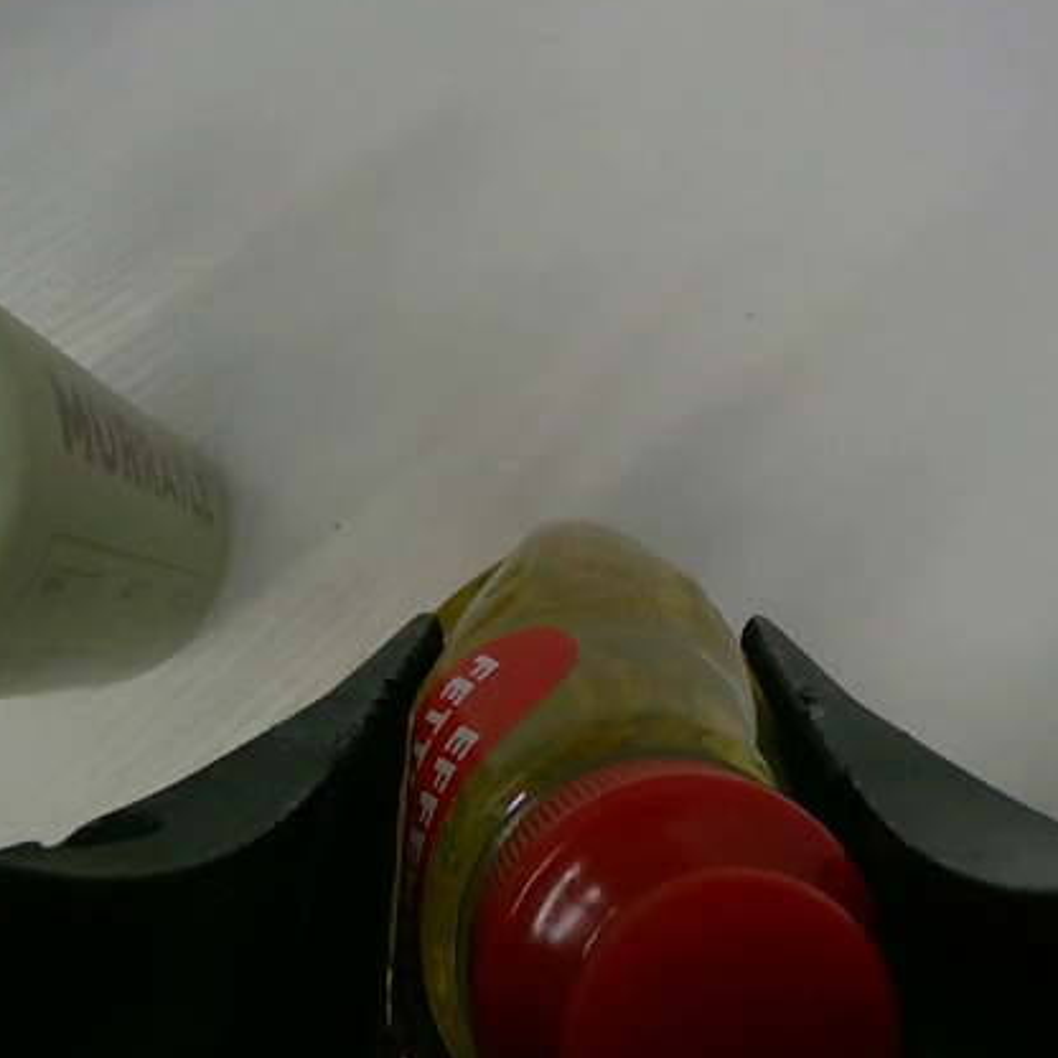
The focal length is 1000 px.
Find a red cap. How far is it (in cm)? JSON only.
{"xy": [675, 927], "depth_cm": 6.8}
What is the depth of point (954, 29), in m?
0.305
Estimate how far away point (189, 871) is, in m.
0.062
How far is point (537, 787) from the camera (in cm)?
8.6
